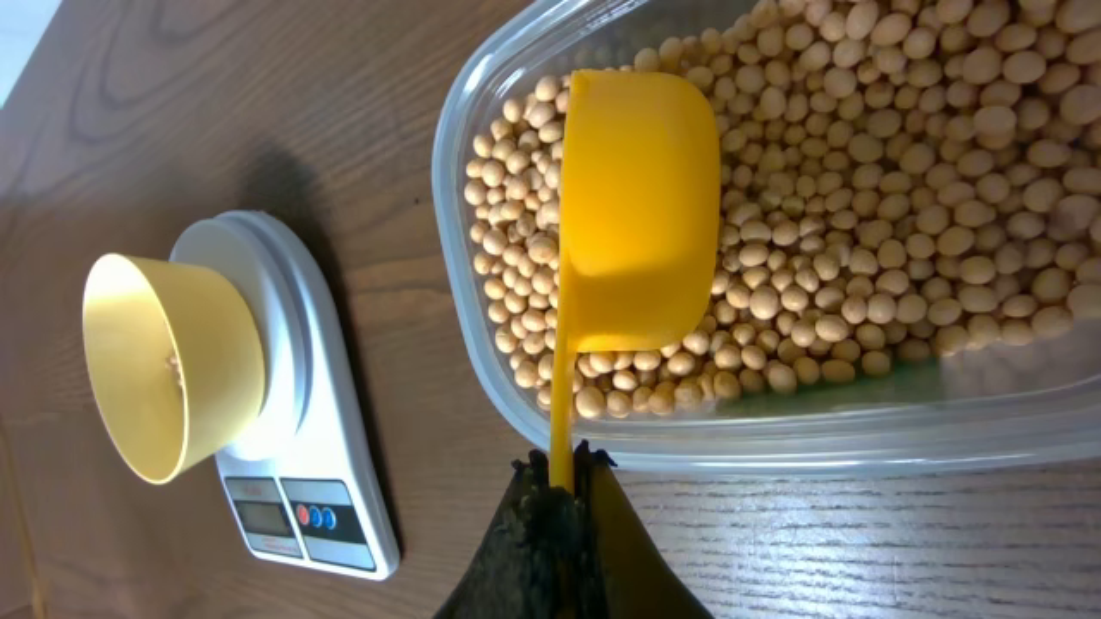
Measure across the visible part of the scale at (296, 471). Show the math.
Actual size ≈ 21.7 cm
Edges: (230, 211), (323, 569)
Size in pixels = sqrt((323 - 230)^2 + (569 - 211)^2) = 370 px
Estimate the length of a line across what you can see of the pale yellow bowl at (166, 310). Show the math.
Actual size ≈ 9.9 cm
Edges: (150, 260), (200, 460)
Size in pixels = sqrt((200 - 150)^2 + (460 - 260)^2) = 206 px
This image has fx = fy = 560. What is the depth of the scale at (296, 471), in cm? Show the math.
Depth = focal length * actual size / size in pixels = 560 * 21.7 / 370 = 32.8 cm
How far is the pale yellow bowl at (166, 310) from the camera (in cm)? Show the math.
Depth = focal length * actual size / size in pixels = 560 * 9.9 / 206 = 26.9 cm
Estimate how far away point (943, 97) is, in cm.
12.0
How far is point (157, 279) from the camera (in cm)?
25.8
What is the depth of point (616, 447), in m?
0.139
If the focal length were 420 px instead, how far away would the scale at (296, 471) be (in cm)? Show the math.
Depth = focal length * actual size / size in pixels = 420 * 21.7 / 370 = 24.6 cm
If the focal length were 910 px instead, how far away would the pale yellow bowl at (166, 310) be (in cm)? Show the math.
Depth = focal length * actual size / size in pixels = 910 * 9.9 / 206 = 43.7 cm
